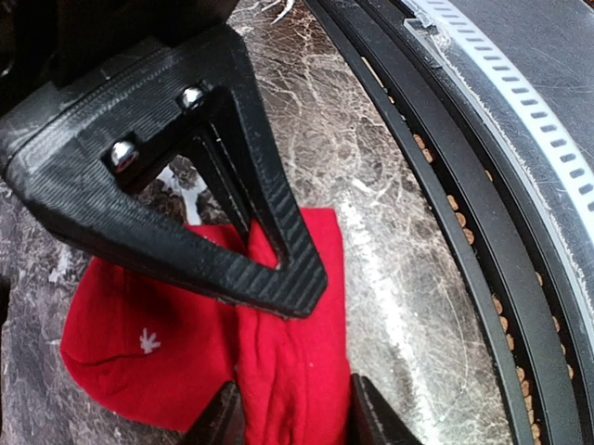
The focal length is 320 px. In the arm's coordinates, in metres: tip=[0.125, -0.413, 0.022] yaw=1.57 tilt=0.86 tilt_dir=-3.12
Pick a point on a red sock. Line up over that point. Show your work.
Red sock: pixel (293, 371)
Spot straight below the gripper: (296, 389)
Offset right in the picture ≈ -0.001 m
Offset up in the picture ≈ 0.006 m
Picture right, in the arm's axes = (cos(yaw), sin(yaw)) = (cos(1.57), sin(1.57)) = (0.001, 1.000)
Picture up, in the arm's axes = (-sin(yaw), cos(yaw)) = (-1.000, 0.001)
Move = offset right · picture right + offset up · picture up = -0.001 · (0.001, 1.000) + 0.006 · (-1.000, 0.001) = (-0.006, -0.001) m
Goal = tip + move = (0.125, -0.413) + (-0.006, -0.001) = (0.119, -0.414) m
Distance to move = √((-0.006)² + (-0.001)²) = 0.006 m
Lined up already (within 0.02 m)? 0.006 < 0.02, so yes
